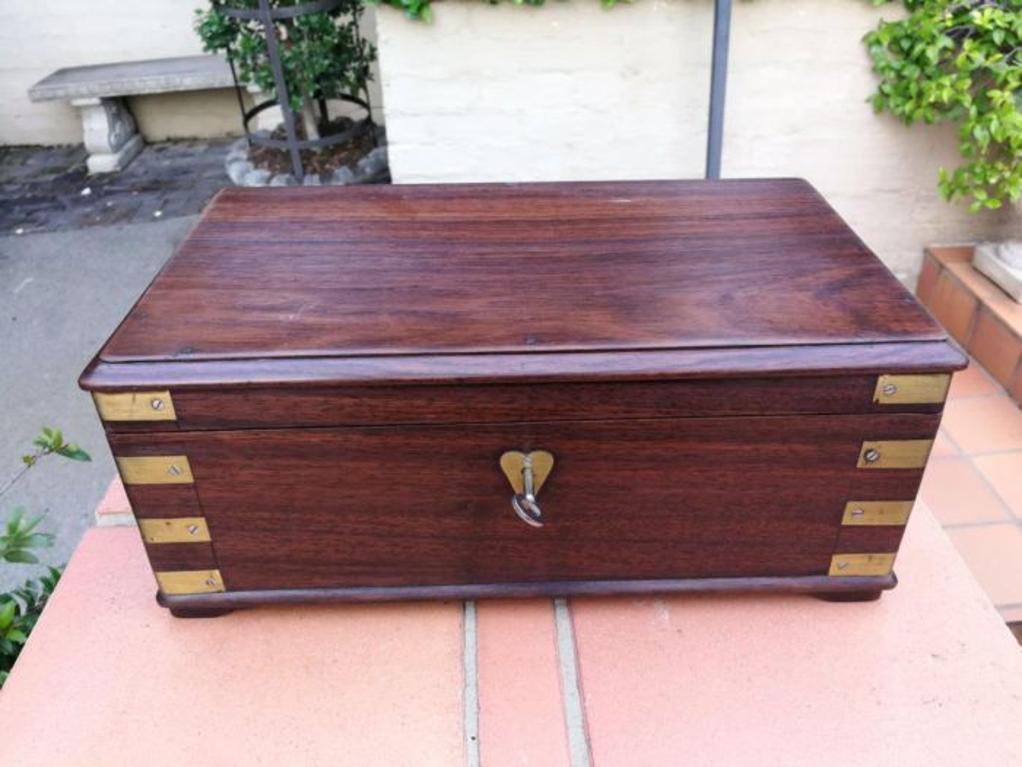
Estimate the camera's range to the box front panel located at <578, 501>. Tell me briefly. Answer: The camera is separated from the box front panel located at <578, 501> by 26.5 inches.
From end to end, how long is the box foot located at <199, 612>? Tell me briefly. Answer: The span of the box foot located at <199, 612> along its longest direction is 1.4 inches.
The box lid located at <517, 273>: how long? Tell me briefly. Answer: The object referred to as the box lid located at <517, 273> is roughly 16.6 inches long.
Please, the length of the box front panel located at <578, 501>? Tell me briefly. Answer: The real-world length of the box front panel located at <578, 501> comes to approximately 16.6 inches.
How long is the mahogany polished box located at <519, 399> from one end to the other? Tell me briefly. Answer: In real life, the mahogany polished box located at <519, 399> is about 18.5 inches long.
